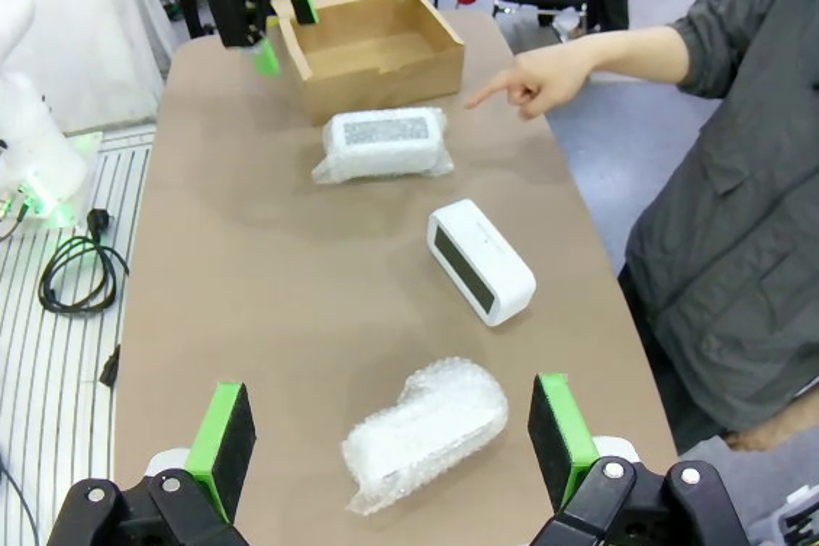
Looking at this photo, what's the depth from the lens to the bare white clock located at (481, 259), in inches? Somewhere near 21.2 in.
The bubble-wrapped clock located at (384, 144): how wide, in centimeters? Something like 9.0 cm.
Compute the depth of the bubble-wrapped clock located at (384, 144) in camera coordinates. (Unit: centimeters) Somewhere near 65.8 cm.
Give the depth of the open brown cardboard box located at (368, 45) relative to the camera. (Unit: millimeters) The depth is 873 mm.
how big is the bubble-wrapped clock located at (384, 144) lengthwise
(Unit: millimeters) About 152 mm.
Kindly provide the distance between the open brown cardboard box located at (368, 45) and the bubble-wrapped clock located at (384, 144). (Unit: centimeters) About 30.7 cm, straight-line.
